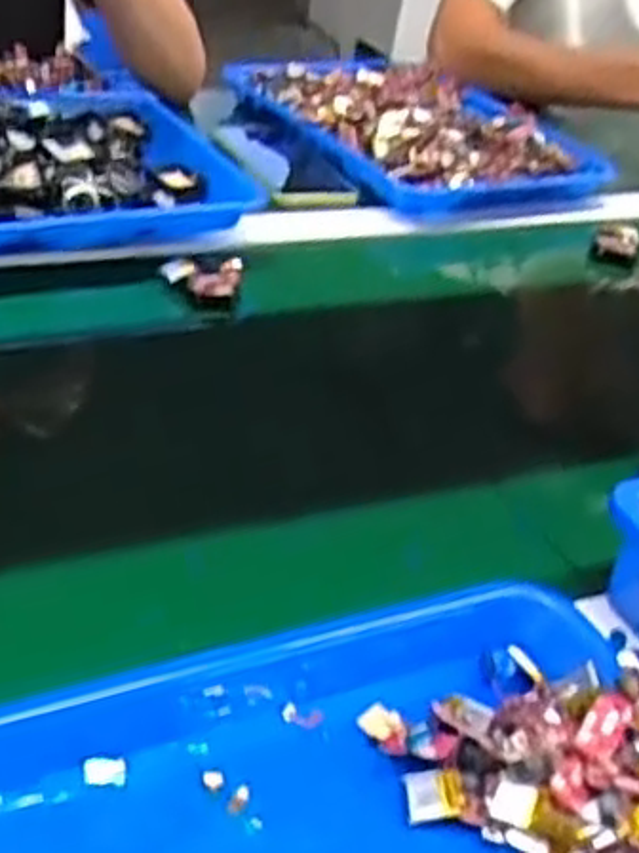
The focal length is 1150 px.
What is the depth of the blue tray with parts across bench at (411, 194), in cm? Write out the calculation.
Edge pixels: (222, 73), (605, 187)
Actual size ≈ 35.6 cm
Size in the image = √((605 - 222)² + (187 - 73)²) = 400 px
Distance = focal length × actual size / size in the image = 1150 × 35.6 / 400 = 102.3 cm
